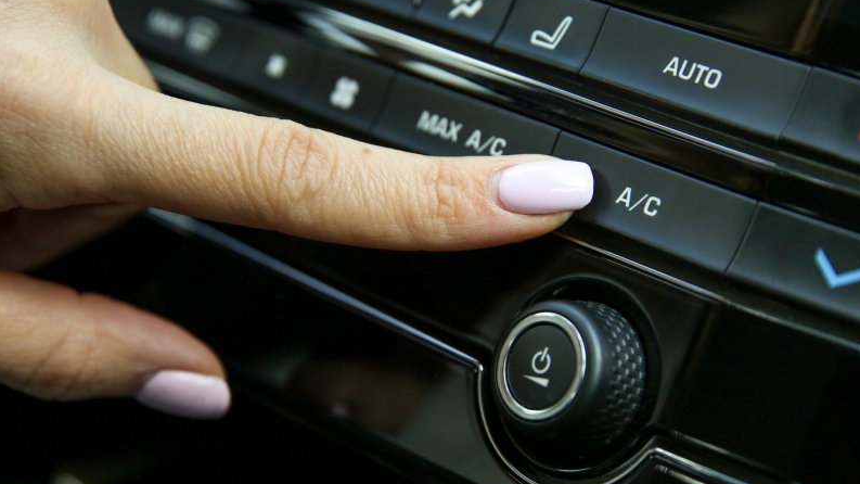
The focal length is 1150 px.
| the power knob @ [572, 382] depth from viewpoint | 7 inches |
| line length pixel [794, 66] to pixel [25, 3] | 5 inches |
| camera-to-pixel [623, 54] distance | 8 inches |
| depth reading for pixel [25, 3] | 8 inches |
| pixel [682, 265] distance from lens | 7 inches |
| pixel [794, 66] observed depth | 7 inches |
